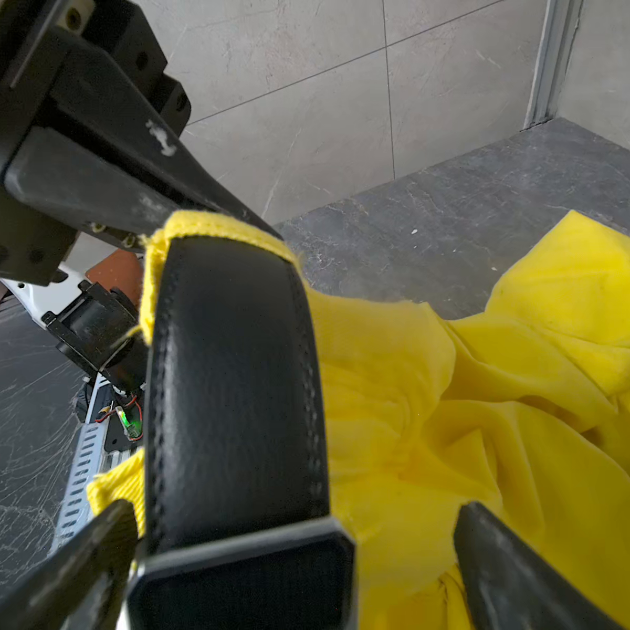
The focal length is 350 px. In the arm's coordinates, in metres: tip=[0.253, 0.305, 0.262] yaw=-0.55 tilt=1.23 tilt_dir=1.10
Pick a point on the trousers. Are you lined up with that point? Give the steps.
Trousers: at (496, 437)
Where the gripper would land if lowered vertically: (377, 621)
Error right in the image ≈ 0.104 m
Error up in the image ≈ 0.090 m
Image right, in the arm's axes = (cos(yaw), sin(yaw)) = (cos(-0.55), sin(-0.55)) = (0.853, -0.523)
Image up, in the arm's axes = (-sin(yaw), cos(yaw)) = (0.523, 0.853)
Move = error right · image right + error up · image up = 0.104 · (0.853, -0.523) + 0.090 · (0.523, 0.853) = (0.136, 0.022) m
Goal = tip + move = (0.253, 0.305) + (0.136, 0.022) = (0.389, 0.327) m
Length of the move = √(0.136² + 0.022²) = 0.138 m
Lined up (within 0.02 m)? 0.138 ≥ 0.02, so no
